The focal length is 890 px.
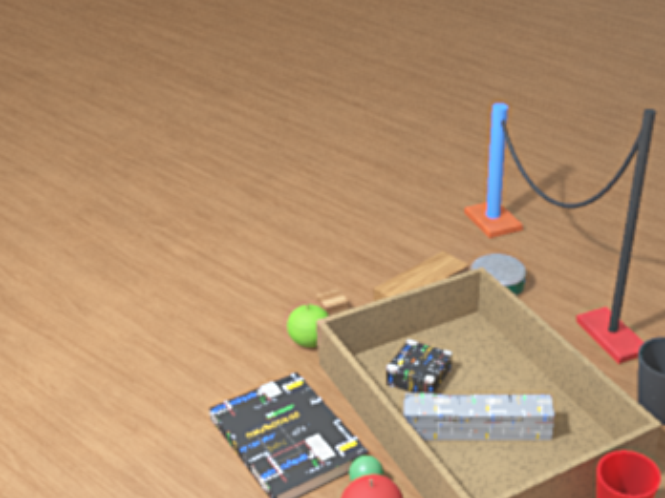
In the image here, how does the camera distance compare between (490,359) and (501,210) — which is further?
(501,210)

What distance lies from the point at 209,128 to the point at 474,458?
1.031m

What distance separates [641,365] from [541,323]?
0.150 m

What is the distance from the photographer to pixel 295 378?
3.837 feet

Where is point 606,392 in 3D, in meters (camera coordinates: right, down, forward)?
(0.333, 0.175, 1.047)

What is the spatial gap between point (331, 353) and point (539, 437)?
0.288m

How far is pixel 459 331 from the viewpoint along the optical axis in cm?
126.2

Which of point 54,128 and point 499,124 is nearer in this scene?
point 499,124

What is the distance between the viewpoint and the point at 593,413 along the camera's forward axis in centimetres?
108.6

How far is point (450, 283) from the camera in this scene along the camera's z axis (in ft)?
4.084

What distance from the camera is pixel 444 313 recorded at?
126.9 centimetres

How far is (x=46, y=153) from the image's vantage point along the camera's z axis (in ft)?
5.856

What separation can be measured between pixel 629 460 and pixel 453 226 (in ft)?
2.120

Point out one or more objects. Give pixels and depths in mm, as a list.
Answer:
- box [480,416]: 1053 mm
- book [287,437]: 1078 mm

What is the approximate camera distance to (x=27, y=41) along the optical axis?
7.512 feet

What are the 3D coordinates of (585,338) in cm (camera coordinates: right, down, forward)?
(36.0, 12.7, 123.5)

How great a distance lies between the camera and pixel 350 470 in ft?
3.329
